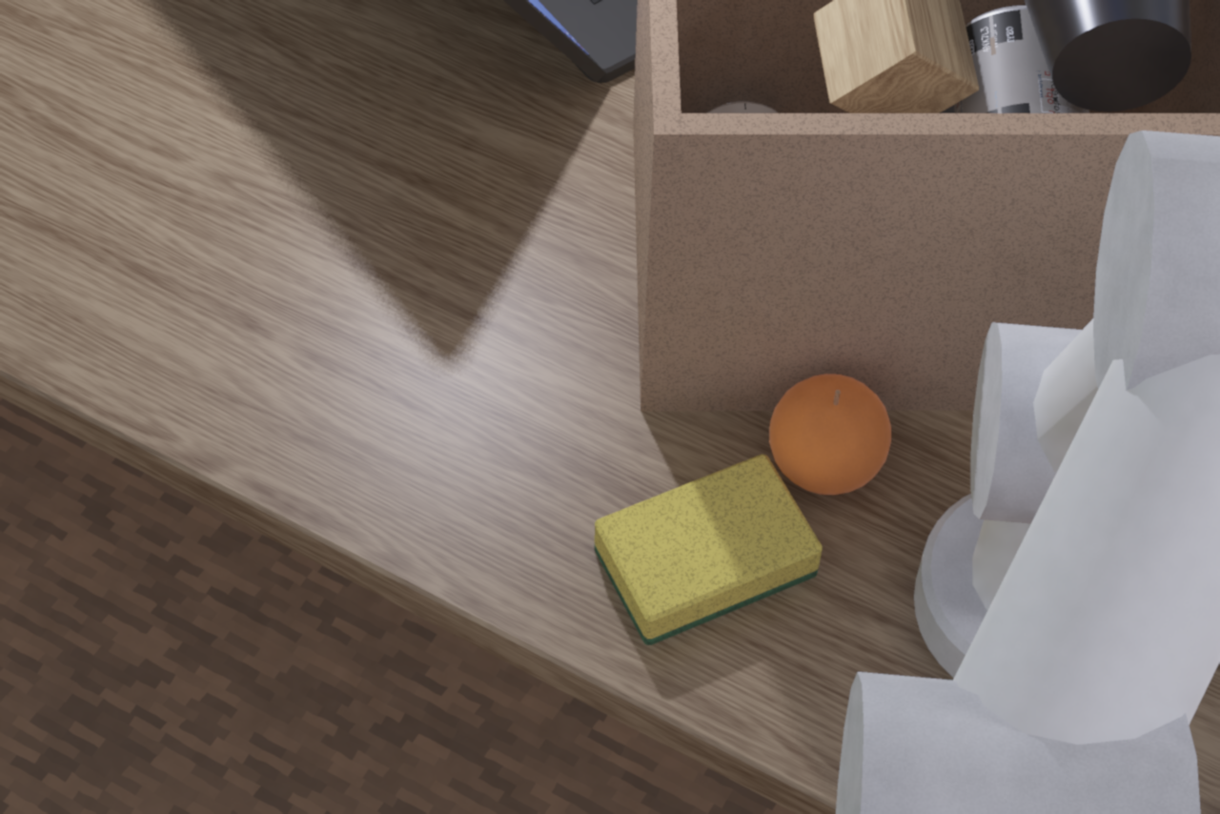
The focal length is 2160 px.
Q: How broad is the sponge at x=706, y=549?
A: Roughly 6.7 centimeters.
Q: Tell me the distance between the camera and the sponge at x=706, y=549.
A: Roughly 105.7 centimeters.
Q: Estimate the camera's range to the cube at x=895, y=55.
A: Roughly 103.7 centimeters.
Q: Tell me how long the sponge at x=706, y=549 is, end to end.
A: Roughly 10.0 centimeters.
